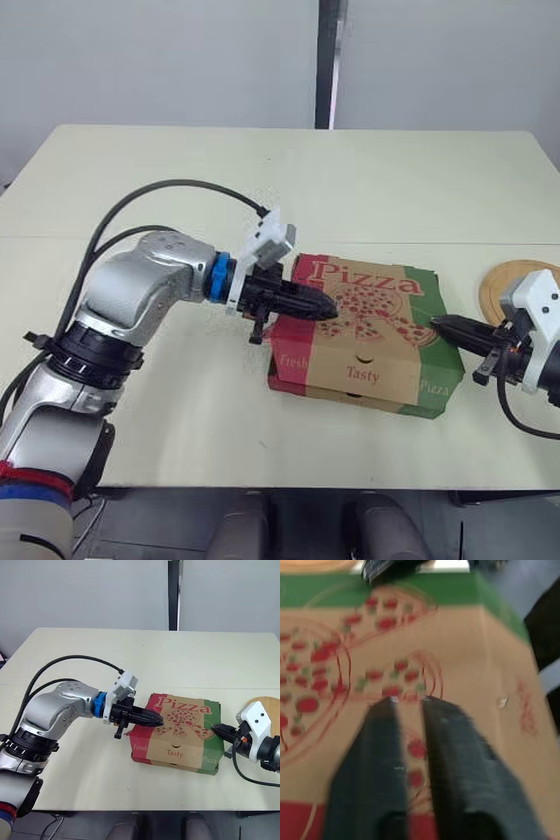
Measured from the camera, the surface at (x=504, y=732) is 135 mm away.
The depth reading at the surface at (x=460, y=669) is 157 mm.
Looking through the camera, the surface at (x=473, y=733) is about 80 mm away.
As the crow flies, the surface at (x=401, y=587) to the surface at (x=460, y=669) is 78 mm.
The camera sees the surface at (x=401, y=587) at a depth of 203 mm.
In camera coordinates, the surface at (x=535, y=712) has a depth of 153 mm.
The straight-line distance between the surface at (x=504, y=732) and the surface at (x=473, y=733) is 58 mm.
